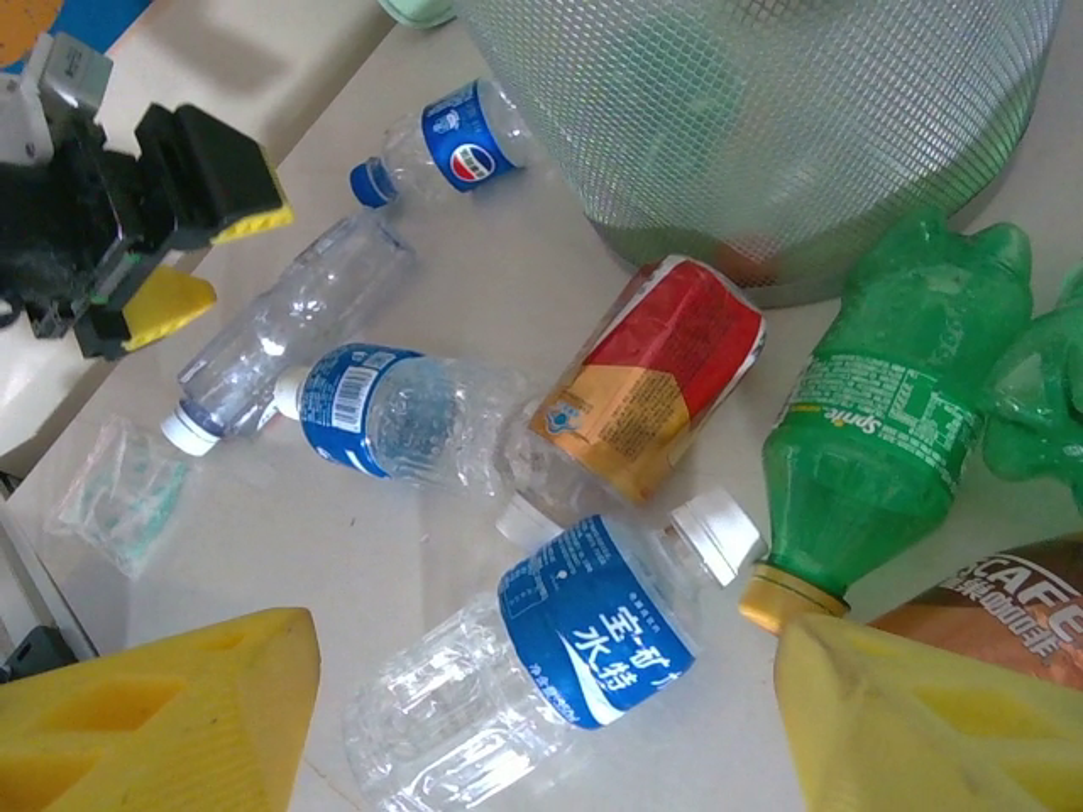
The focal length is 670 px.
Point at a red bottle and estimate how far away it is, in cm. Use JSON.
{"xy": [652, 398], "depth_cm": 24.9}
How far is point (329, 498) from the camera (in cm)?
36.8
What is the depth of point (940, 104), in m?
0.216
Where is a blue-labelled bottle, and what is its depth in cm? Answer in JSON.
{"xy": [567, 669], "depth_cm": 20.9}
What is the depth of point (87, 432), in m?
0.503
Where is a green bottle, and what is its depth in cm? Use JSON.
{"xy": [889, 398], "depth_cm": 20.7}
